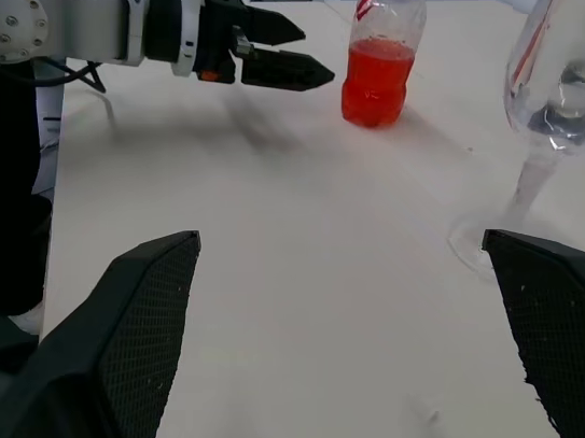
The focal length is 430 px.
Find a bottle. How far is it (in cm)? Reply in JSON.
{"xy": [388, 25], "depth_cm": 34.2}
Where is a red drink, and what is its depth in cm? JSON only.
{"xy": [374, 90], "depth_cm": 37.6}
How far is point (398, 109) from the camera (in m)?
0.394
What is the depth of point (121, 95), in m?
0.381
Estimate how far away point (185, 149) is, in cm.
32.7
